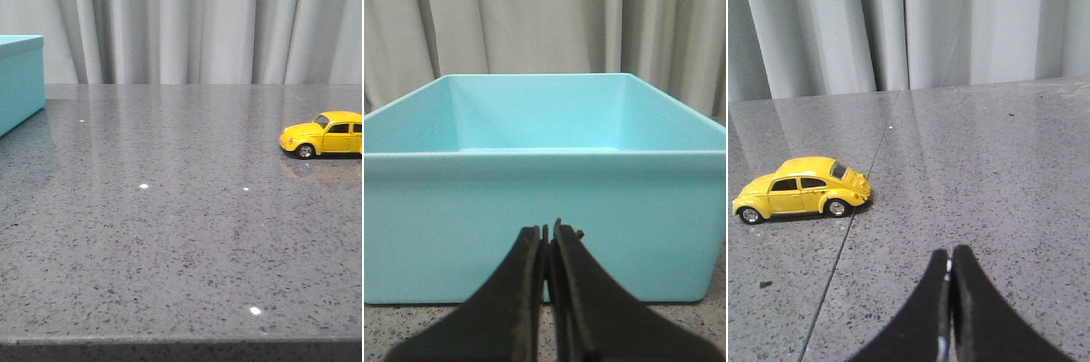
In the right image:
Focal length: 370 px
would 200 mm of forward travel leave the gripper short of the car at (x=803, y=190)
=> no
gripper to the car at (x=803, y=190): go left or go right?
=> left
